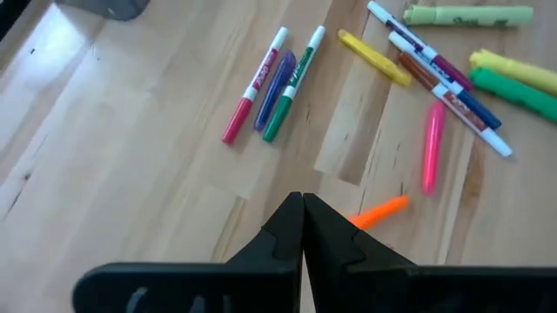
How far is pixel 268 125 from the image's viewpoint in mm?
264

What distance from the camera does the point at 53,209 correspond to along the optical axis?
0.838ft

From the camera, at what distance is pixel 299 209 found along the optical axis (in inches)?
3.46

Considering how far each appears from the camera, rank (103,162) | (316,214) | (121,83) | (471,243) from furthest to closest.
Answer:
(121,83) → (103,162) → (471,243) → (316,214)

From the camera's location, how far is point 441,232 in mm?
243

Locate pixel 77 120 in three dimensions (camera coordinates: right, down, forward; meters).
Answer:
(-0.201, -0.039, 0.277)

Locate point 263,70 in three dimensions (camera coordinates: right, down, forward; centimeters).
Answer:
(-1.7, -8.7, 27.6)

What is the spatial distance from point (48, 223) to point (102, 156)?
0.07 meters

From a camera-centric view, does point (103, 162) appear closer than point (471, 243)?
No

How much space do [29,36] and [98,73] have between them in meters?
0.10

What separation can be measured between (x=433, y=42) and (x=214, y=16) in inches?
9.23

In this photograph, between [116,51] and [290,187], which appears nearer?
[290,187]

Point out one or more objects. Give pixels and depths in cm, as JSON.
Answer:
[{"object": "orange marker", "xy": [381, 210], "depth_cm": 24.2}]

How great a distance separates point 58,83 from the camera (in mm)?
288

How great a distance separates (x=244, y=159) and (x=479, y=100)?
0.775 ft

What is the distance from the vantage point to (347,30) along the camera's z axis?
0.974 ft

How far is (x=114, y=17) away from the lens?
300mm

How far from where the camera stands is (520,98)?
10.30 inches
